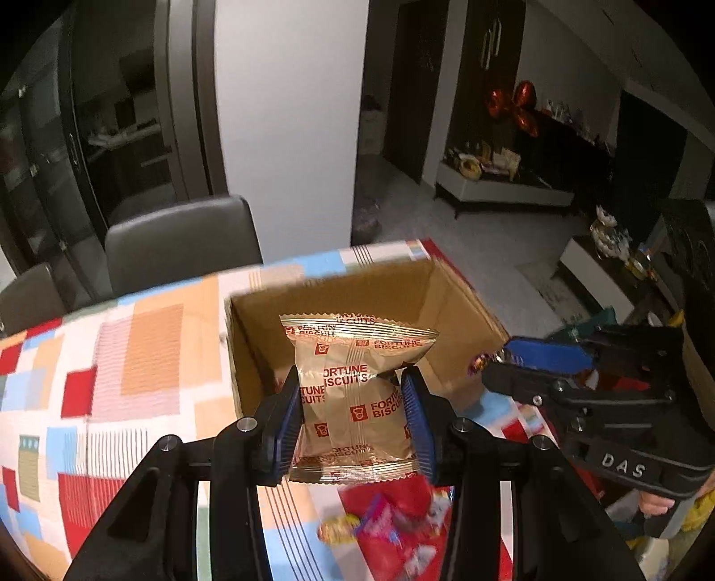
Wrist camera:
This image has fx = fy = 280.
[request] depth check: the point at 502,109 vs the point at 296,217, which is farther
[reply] the point at 502,109
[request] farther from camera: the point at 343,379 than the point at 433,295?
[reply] nope
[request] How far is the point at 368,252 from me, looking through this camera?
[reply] roughly 54.5 centimeters
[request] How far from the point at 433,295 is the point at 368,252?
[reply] roughly 24.7 centimeters
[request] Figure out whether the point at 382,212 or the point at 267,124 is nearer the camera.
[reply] the point at 267,124
